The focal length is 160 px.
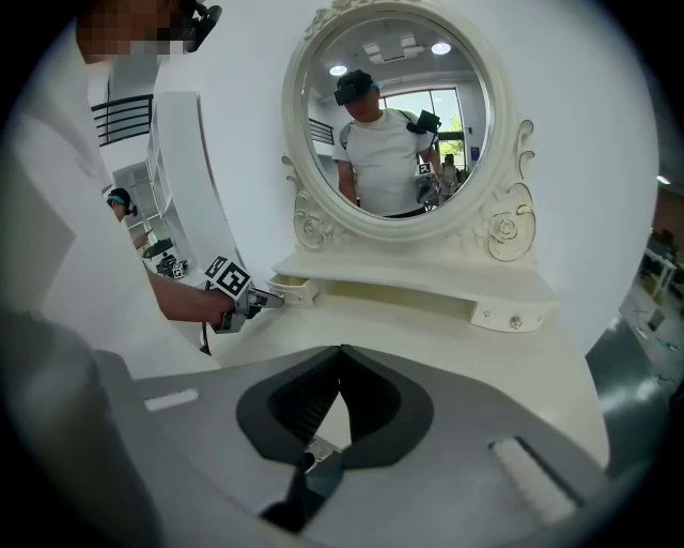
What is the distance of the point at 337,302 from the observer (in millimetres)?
454

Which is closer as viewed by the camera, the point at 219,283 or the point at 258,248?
the point at 219,283

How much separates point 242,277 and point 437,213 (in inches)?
17.88

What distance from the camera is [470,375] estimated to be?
0.21 metres

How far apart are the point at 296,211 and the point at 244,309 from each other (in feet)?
1.12

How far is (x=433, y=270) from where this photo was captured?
0.35 metres

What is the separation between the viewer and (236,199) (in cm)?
71.7

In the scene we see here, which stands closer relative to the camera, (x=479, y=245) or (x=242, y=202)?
(x=479, y=245)

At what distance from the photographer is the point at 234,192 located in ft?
2.29

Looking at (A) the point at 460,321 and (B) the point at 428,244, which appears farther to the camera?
(B) the point at 428,244

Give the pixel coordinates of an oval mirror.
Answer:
(390, 124)

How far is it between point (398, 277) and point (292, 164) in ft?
1.42

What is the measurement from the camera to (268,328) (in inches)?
15.87

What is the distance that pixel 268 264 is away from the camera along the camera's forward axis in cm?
84.3

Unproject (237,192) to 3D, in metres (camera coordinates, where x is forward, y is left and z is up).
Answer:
(0.683, 0.525, 0.396)

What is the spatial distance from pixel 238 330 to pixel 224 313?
5.4 cm

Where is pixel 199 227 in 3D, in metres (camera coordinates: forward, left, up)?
(0.742, 0.830, 0.253)

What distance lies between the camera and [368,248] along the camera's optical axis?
0.45m
